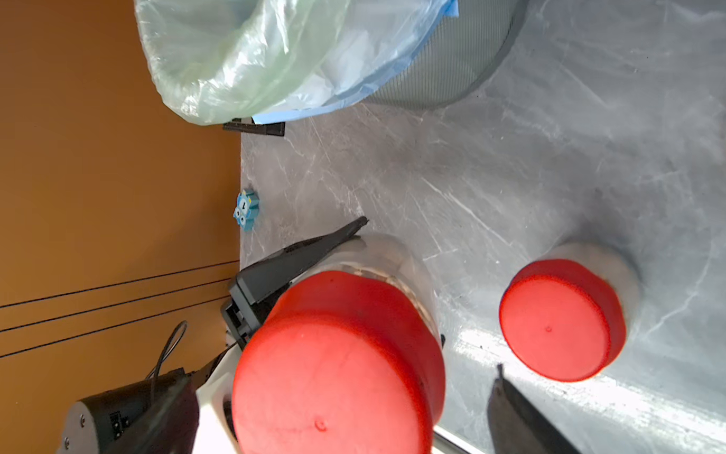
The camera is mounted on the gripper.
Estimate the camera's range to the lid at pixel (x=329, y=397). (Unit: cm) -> 10.5
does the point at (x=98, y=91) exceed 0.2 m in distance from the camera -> Yes.
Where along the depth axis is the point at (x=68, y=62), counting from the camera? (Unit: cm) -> 52.9
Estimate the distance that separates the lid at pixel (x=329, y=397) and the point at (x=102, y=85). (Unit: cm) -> 69.0
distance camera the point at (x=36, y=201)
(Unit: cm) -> 52.7
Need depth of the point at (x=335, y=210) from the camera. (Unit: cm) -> 55.2
